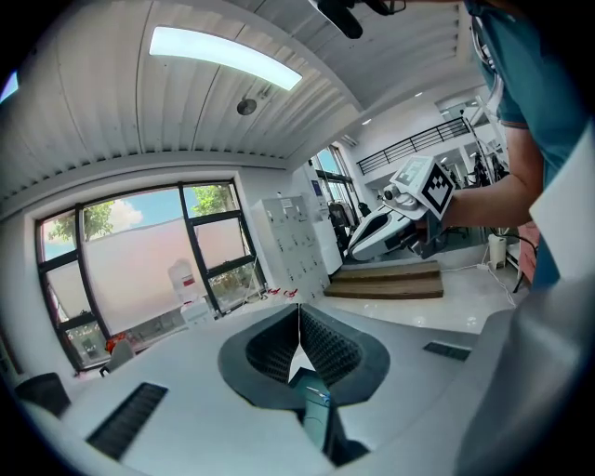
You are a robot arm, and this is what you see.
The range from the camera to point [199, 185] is 2.17 meters.
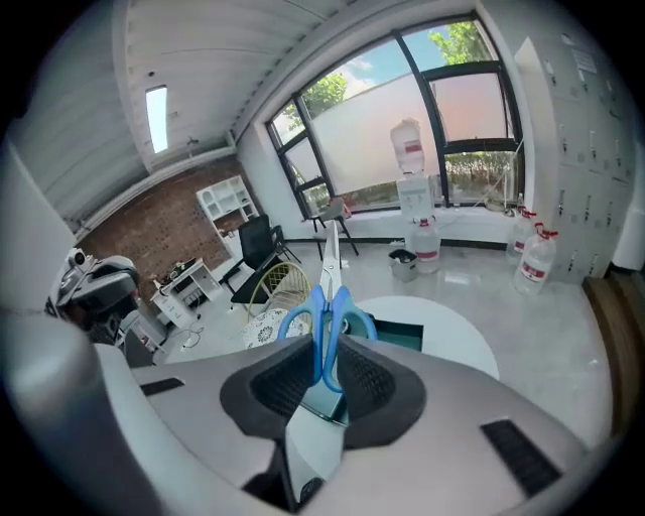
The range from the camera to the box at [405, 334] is 0.36 meters.
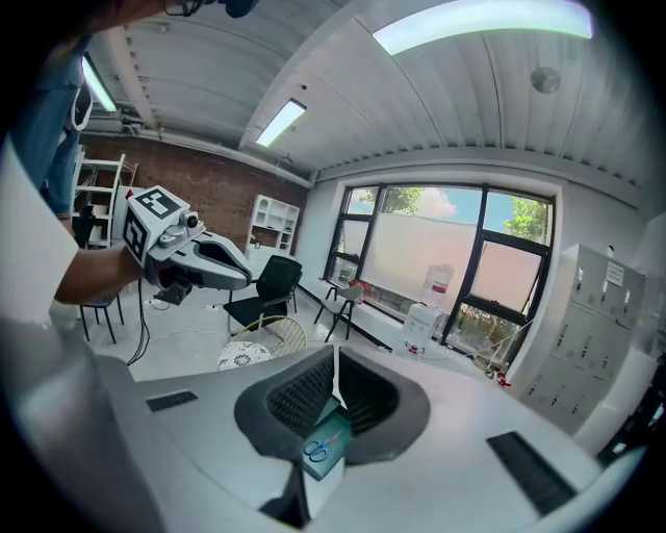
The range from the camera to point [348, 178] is 3.20 meters.
